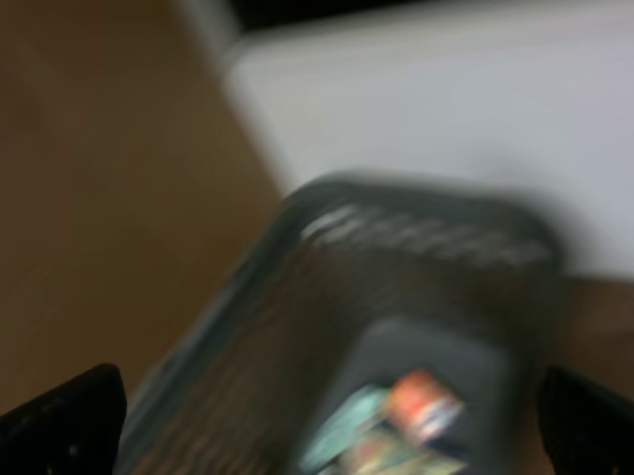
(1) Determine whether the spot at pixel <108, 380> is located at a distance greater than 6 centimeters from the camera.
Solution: Yes.
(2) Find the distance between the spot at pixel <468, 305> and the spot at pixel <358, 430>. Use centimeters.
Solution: 20.5 centimeters.
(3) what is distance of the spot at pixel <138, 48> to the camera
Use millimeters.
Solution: 540 millimeters.
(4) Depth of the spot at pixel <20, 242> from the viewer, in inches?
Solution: 18.5 inches.
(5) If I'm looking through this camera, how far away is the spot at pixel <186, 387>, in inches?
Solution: 16.4 inches.
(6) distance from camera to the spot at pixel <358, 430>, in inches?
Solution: 20.6 inches.
